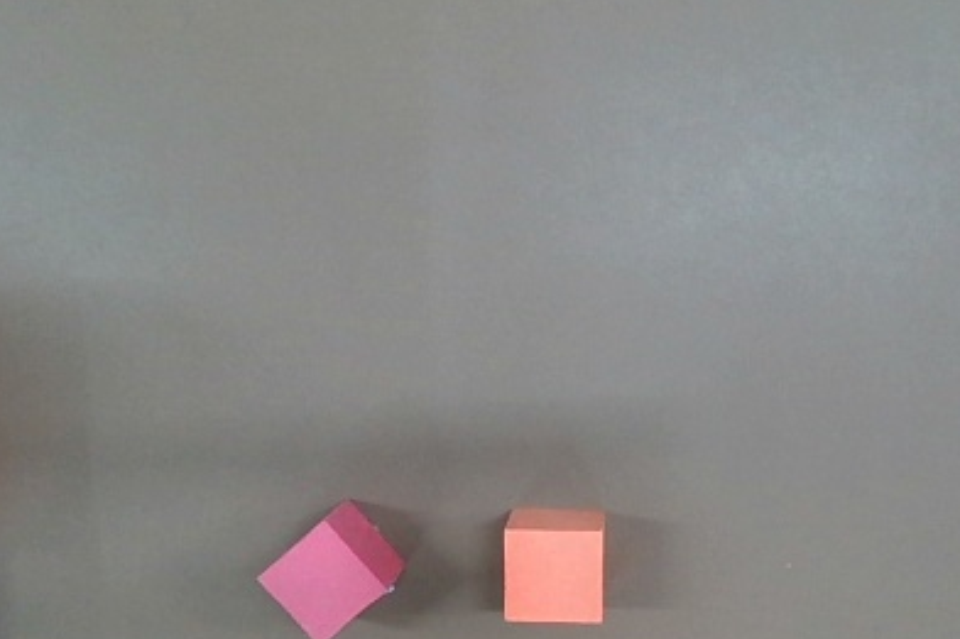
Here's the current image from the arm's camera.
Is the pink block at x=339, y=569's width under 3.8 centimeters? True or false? false
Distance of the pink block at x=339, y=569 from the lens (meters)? 0.586 meters
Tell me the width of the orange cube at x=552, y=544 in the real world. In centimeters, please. 6.1 centimeters
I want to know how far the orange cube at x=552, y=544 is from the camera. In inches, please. 23.1 inches
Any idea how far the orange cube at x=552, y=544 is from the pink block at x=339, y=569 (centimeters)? 13.3 centimeters
